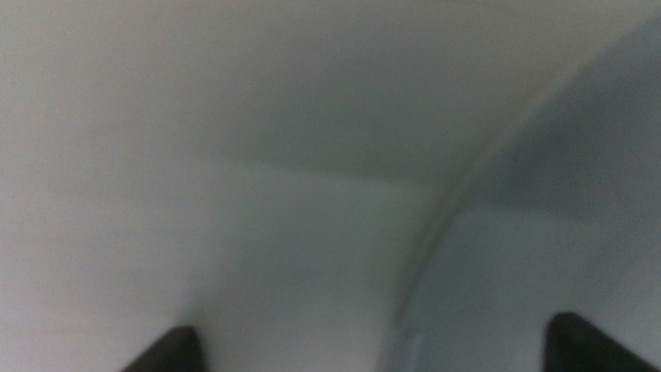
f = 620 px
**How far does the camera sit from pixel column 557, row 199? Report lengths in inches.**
4.8 in.

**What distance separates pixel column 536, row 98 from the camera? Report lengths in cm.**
Depth: 11.7 cm.

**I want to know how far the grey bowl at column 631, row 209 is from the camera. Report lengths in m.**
About 0.126 m.

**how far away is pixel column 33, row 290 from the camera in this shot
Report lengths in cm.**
11.1 cm from the camera.

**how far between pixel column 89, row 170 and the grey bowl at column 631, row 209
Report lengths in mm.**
105 mm or so.

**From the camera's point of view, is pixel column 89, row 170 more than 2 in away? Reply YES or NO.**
YES

